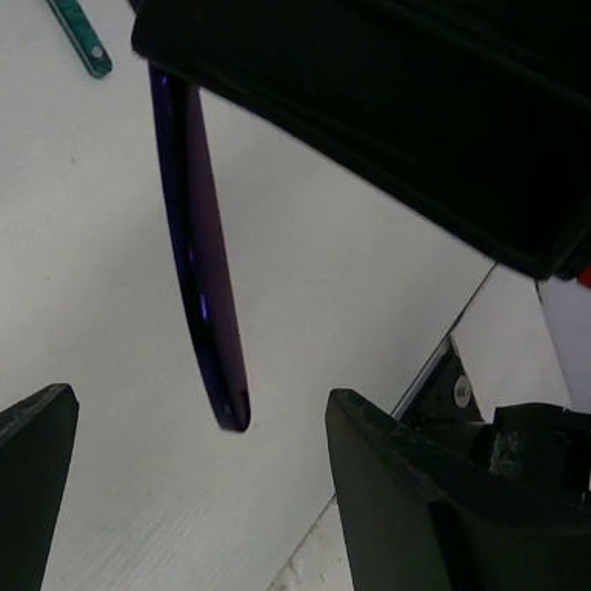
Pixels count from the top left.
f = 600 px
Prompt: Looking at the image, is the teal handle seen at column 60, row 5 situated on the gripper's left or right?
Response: left

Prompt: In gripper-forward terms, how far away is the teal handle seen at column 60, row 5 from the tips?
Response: approx. 23.0cm

